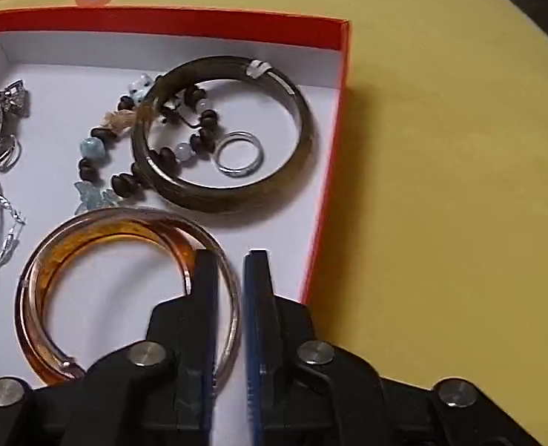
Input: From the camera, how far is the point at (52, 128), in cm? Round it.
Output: ~20 centimetres
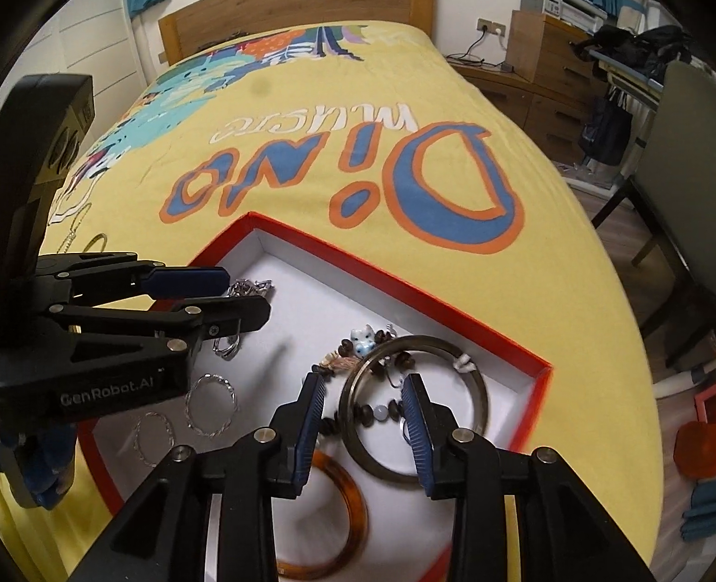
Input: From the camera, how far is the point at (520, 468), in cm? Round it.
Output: ~6 centimetres
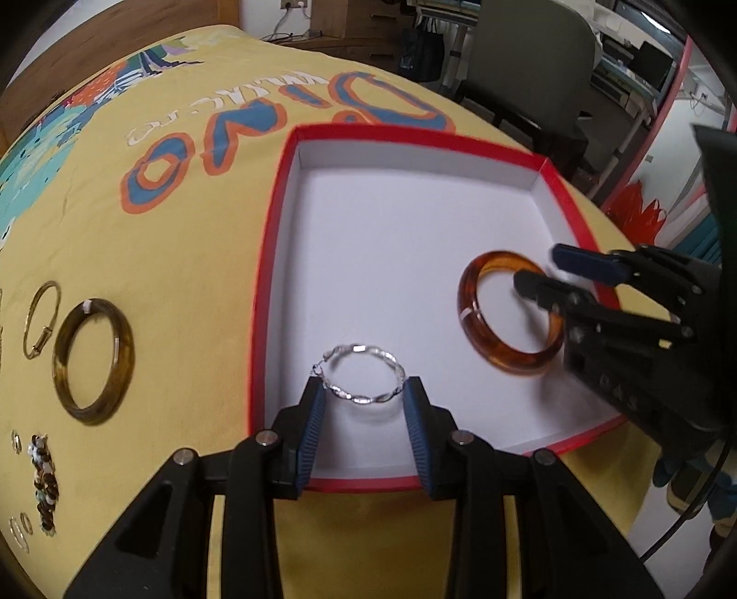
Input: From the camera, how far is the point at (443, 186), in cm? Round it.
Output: ~20 centimetres
